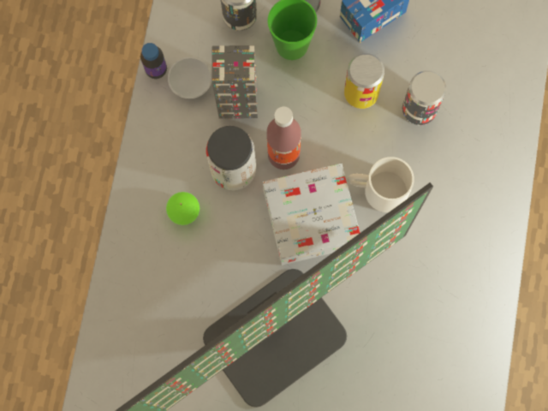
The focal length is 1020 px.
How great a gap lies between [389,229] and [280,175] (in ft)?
1.454

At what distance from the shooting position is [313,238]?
180.9cm

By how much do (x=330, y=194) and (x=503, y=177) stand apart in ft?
1.099

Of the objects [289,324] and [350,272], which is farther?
[289,324]

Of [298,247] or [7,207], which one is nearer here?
[298,247]

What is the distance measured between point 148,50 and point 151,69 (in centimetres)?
4.7

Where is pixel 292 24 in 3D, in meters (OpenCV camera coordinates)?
(0.035, -0.345, 1.949)

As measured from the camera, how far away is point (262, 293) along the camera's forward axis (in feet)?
6.057

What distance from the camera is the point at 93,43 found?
112.87 inches

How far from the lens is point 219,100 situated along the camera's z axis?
1833mm

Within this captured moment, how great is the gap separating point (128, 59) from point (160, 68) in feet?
3.188

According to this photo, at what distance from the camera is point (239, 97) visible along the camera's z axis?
5.957 feet

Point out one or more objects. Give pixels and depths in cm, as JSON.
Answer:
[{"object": "can", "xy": [364, 80], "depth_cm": 181.9}, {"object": "box", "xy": [311, 212], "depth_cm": 182.0}]

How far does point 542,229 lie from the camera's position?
8.957 ft

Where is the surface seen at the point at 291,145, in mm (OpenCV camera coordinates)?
(30, -103, 1773)

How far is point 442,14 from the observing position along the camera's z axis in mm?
1977

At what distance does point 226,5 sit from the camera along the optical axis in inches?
73.76
